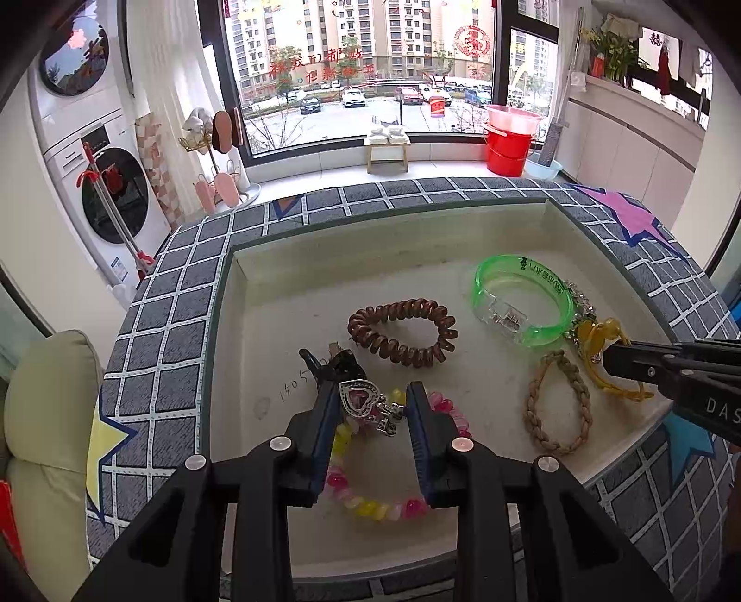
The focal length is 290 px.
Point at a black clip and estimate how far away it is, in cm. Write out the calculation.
Location: (334, 364)
Edges: (309, 369), (355, 358)
Size in pixels = √((355 − 309)² + (369 − 358)²) = 47 px
Physical size ≈ 2.4 cm
Depth = focal length × physical size / size in pixels = 290 × 2.4 / 47 = 14.8 cm
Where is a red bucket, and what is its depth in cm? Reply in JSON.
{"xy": [507, 148], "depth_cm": 139.3}
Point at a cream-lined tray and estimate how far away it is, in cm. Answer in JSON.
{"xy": [389, 241], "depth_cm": 21.4}
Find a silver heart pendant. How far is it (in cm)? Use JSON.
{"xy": [364, 401], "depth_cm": 12.9}
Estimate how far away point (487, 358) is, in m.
0.16
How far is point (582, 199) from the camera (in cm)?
29.4
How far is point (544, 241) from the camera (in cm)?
22.7
